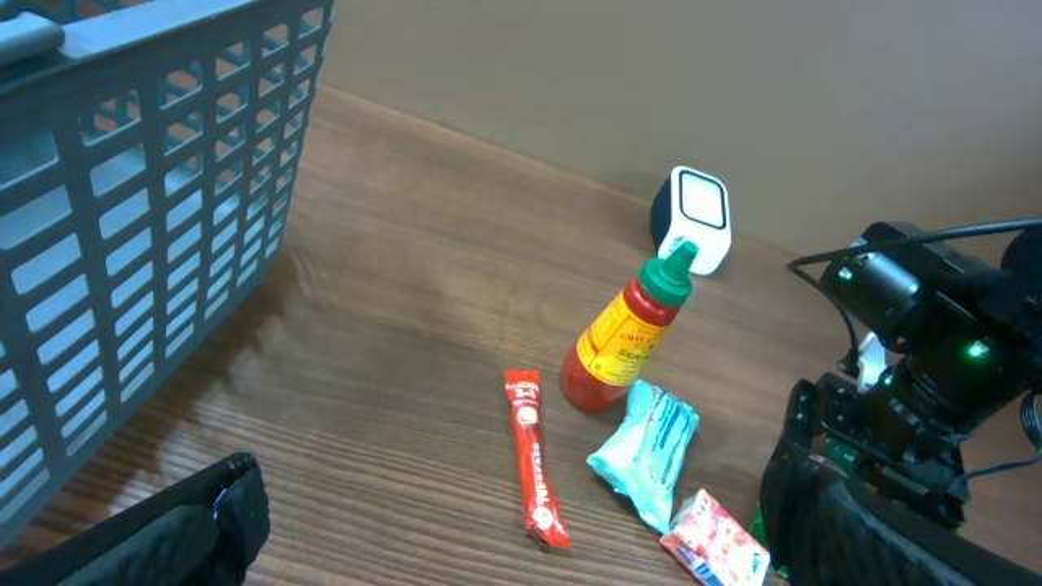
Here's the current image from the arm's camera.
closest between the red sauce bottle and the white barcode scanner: The red sauce bottle
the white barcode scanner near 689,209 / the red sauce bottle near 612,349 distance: 33.2 cm
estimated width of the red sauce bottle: 4.8 cm
